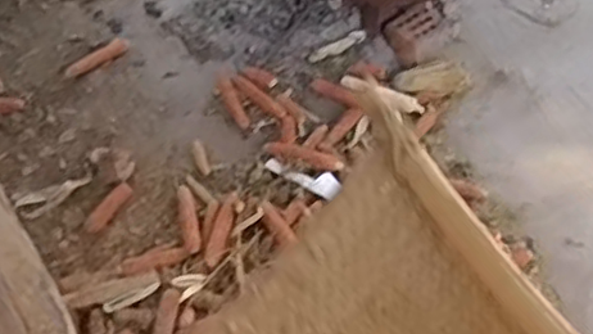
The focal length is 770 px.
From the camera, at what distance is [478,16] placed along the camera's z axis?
1.934 m

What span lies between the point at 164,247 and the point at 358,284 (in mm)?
870

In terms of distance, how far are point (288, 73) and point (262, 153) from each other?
241 millimetres

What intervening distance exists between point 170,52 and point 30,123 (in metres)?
0.365

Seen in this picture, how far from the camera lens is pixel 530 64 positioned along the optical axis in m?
1.834

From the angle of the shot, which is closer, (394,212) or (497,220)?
(394,212)

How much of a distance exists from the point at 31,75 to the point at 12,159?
9.59 inches

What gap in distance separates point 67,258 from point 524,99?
41.12 inches

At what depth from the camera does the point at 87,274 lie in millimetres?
1457

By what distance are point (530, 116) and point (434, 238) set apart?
45.26 inches

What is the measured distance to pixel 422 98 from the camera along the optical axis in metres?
1.734

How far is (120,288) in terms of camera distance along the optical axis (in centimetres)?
143.1

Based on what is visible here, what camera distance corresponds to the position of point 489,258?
642 mm

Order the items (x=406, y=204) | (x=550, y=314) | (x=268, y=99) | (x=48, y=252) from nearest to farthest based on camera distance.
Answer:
1. (x=550, y=314)
2. (x=406, y=204)
3. (x=48, y=252)
4. (x=268, y=99)

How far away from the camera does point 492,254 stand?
25.29 inches

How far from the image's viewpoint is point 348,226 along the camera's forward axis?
0.688 metres

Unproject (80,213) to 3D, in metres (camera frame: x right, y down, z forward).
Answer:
(-0.422, 0.088, 1.560)

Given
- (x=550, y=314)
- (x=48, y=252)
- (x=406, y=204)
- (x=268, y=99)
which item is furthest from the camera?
(x=268, y=99)

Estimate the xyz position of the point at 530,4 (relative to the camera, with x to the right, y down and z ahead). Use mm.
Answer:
(617, -426, 1976)

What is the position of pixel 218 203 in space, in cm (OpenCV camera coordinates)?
(-15.2, 7.0, 156.5)

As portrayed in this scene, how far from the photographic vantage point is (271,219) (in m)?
1.504

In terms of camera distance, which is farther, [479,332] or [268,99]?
[268,99]
